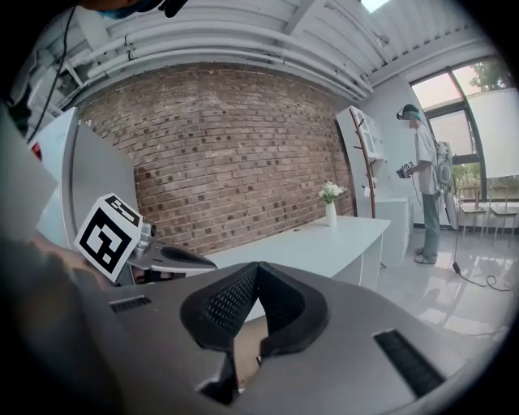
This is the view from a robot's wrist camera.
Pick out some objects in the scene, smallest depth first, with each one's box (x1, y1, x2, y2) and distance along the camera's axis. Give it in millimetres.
- white flower bouquet: [318, 181, 345, 204]; 749 mm
- white flower vase: [326, 201, 337, 228]; 812 mm

